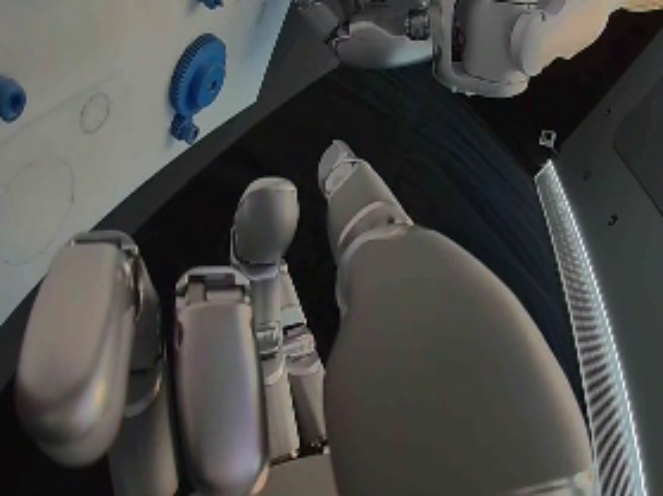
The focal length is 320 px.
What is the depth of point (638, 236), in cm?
140.5
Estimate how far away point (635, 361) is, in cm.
115.8
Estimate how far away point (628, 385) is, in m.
1.141
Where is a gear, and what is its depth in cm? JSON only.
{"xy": [196, 79], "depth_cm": 22.2}
